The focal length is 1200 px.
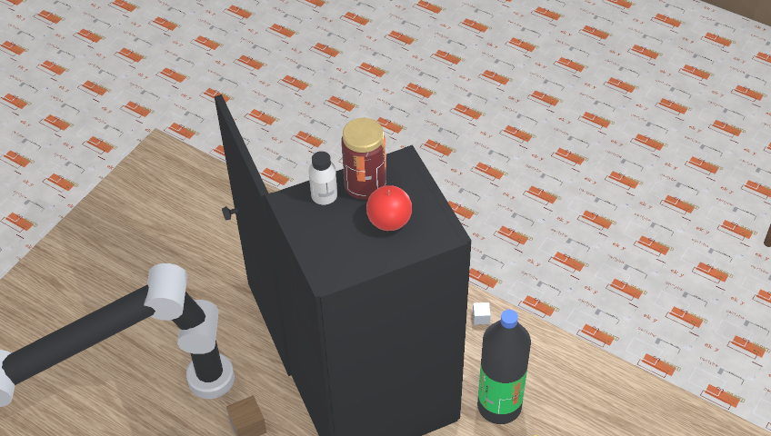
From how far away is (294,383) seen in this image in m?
2.413

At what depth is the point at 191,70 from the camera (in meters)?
4.203

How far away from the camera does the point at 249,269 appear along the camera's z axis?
245.9 centimetres

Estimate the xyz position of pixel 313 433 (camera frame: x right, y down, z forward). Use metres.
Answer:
(-0.141, 0.421, 2.342)

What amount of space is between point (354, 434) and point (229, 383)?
315 mm

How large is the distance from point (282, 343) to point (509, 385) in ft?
1.480

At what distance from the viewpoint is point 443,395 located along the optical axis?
7.381ft

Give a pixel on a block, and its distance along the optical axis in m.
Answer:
(481,312), 2.473 m

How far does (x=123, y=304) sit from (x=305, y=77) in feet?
6.995

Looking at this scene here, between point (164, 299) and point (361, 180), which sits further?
point (164, 299)

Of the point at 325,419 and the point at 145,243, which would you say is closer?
the point at 325,419

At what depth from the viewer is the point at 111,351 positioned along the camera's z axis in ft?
8.098

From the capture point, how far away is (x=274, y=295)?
2.226m

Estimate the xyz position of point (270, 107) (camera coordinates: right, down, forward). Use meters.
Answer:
(-0.391, -0.376, 4.083)

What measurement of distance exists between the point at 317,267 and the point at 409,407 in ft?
1.530

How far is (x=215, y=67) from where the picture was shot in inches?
165.74

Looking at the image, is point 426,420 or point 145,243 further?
point 145,243

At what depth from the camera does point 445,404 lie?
2.280 meters
